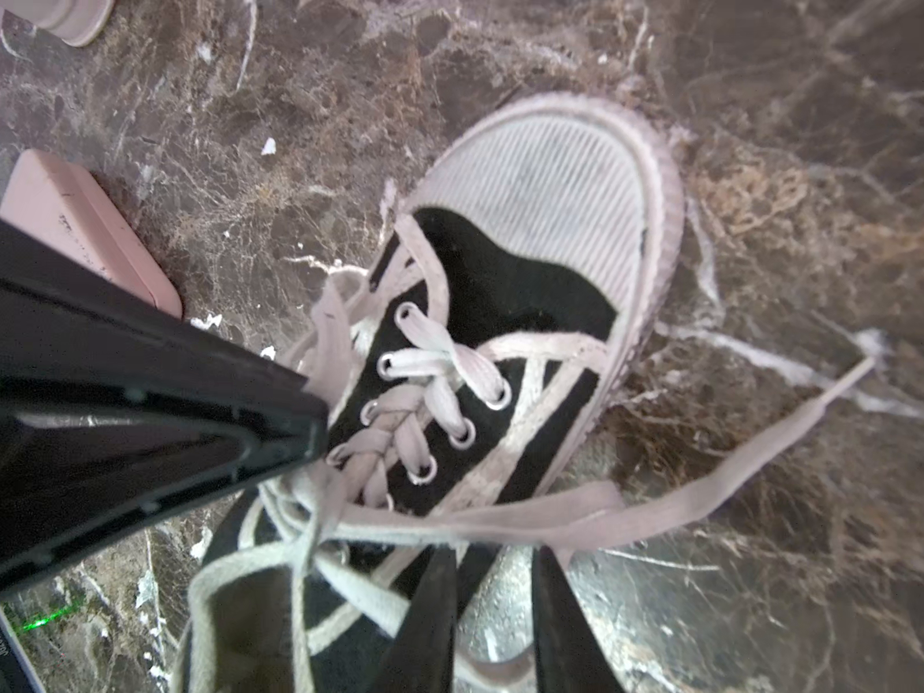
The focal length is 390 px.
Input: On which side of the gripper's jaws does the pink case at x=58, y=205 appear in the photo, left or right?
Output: Left
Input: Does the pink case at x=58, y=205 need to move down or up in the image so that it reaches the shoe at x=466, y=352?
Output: Down
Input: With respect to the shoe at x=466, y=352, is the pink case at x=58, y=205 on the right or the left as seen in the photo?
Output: Left
